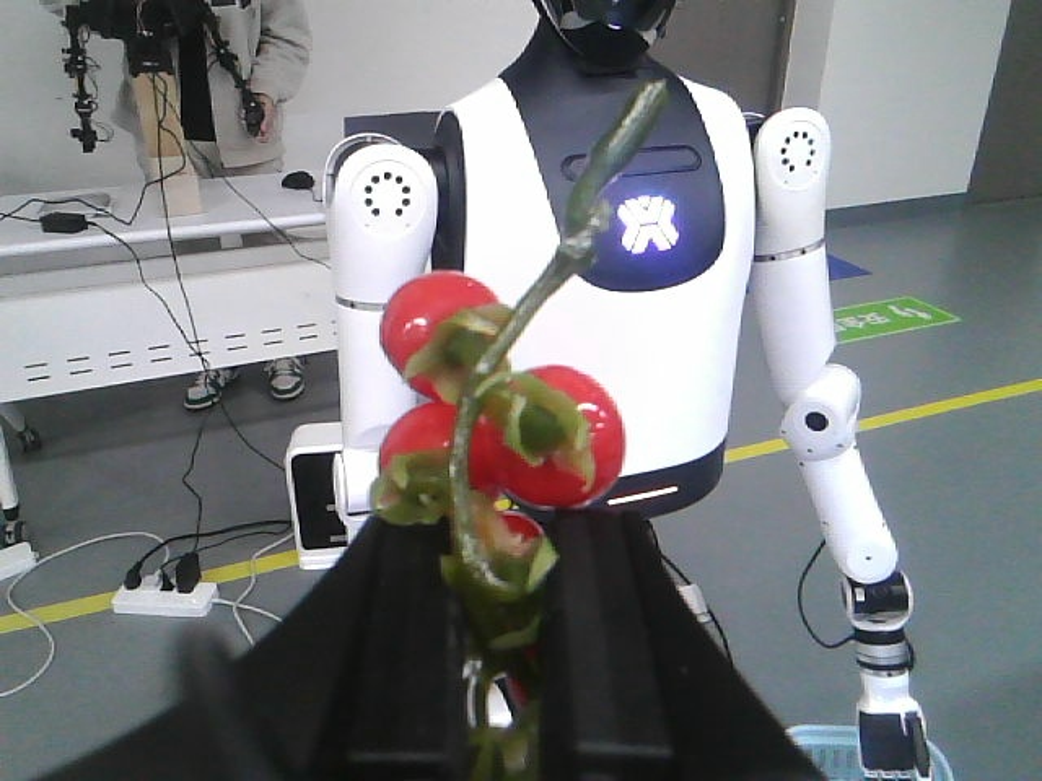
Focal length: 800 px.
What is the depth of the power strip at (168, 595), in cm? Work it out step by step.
Actual size ≈ 22.7 cm
Edge pixels: (116, 593), (216, 598)
Size in pixels = √((216 - 116)² + (598 - 593)²) = 100 px
Depth = focal length × actual size / size in pixels = 800 × 22.7 / 100 = 181.6 cm
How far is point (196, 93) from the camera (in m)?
2.327
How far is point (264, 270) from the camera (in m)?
2.173
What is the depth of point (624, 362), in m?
0.746
